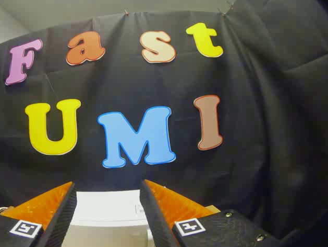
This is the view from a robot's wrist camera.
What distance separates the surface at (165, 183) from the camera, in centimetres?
Approximately 76.7 cm.
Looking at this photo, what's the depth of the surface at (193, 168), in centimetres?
Estimated at 79.9 cm.
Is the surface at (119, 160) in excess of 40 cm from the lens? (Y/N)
Y.
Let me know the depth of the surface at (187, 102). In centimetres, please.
Roughly 80.6 cm from the viewpoint.
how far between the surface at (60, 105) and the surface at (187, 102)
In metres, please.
Close to 0.606 m.
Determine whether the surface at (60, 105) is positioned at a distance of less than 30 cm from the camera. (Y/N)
N.
